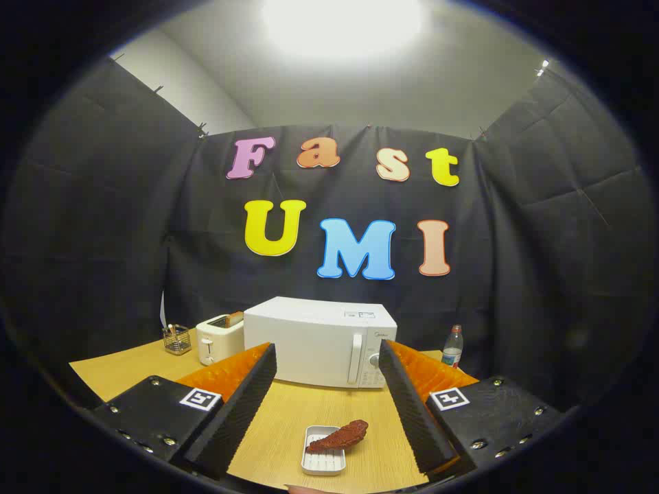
How far from the shut microwave at pixel (319, 341) is the point at (281, 370)? Answer: around 15.4 cm
How far from the point at (521, 245) is the point at (207, 249)? Answer: around 149.8 cm
How far from the point at (290, 208) is the point at (443, 114)? Answer: around 233.6 cm
How far from the point at (340, 243) is the point at (488, 129)? Answer: around 125.7 cm
Looking at this photo, what's the depth of the shut microwave at pixel (319, 341)? Answer: around 50.9 cm
Compare the depth of the point at (443, 114) and the point at (340, 243); which is closer to the camera? Answer: the point at (340, 243)
Find the depth of the point at (488, 129). Answer: around 94.1 cm
